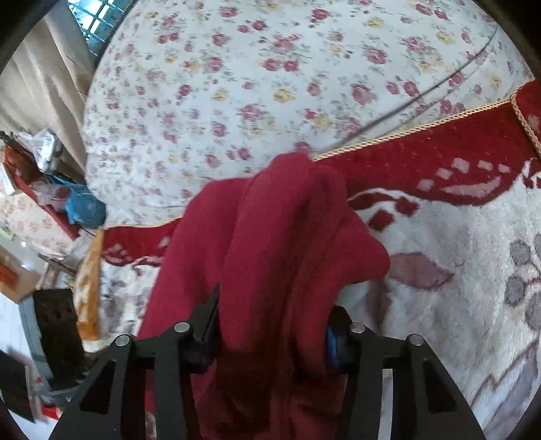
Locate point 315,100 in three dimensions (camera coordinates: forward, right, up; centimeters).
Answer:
(22.1, 6.3, 17.1)

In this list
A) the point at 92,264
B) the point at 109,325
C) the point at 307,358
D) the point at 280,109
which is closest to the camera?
the point at 307,358

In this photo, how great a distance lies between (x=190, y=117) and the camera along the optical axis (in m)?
0.307

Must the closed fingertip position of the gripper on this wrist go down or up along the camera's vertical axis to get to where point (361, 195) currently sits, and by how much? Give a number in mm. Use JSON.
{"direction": "up", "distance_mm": 76}

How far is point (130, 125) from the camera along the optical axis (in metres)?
0.387

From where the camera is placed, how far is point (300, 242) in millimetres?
91

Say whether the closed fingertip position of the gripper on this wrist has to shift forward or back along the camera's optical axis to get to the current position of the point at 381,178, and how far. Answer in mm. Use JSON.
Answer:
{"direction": "forward", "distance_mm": 64}

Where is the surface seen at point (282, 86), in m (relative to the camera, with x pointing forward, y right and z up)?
(0.228, 0.021, 0.198)

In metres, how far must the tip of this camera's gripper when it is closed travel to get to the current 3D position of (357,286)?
0.066

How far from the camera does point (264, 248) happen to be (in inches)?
3.36

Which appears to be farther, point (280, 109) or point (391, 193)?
point (280, 109)

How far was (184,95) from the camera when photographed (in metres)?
0.286

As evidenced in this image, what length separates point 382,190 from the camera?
0.584 ft

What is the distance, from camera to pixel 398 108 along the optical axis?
0.182m

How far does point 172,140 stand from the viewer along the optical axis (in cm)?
35.1

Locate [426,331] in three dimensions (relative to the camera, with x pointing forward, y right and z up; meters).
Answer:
(0.092, 0.101, -0.062)

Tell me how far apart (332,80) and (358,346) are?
27.3cm

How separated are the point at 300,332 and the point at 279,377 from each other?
0.091 ft

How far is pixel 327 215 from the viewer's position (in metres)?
0.098

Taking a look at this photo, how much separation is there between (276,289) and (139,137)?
20.41 inches

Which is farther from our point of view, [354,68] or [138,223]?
[138,223]

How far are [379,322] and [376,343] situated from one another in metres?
0.061

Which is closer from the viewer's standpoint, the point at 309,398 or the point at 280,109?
the point at 309,398

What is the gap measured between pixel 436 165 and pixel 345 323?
19.5 centimetres

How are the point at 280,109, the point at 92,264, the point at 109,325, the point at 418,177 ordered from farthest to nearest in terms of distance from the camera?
the point at 92,264 → the point at 109,325 → the point at 280,109 → the point at 418,177

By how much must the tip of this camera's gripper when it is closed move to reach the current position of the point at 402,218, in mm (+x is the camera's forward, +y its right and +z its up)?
(18, 113, 50)

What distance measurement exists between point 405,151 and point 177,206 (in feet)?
1.486
